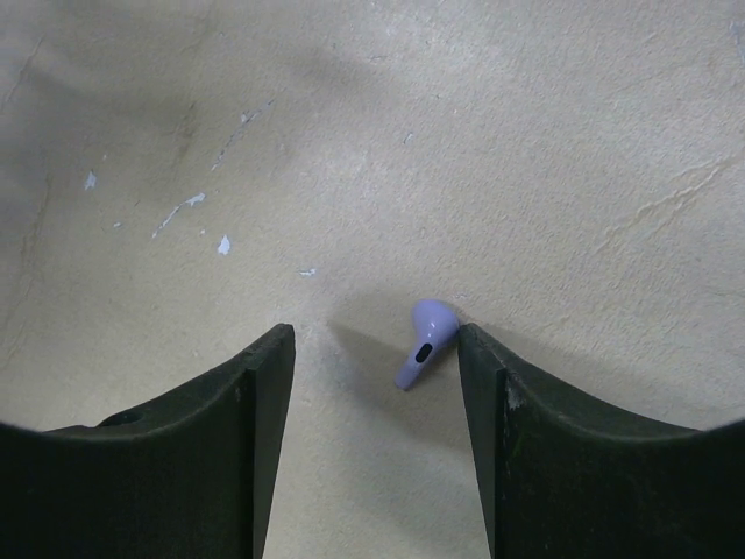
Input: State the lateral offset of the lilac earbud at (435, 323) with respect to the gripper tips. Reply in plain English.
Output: The lateral shift required before the jaws line up with the lilac earbud at (435, 323) is 0.020 meters to the right.
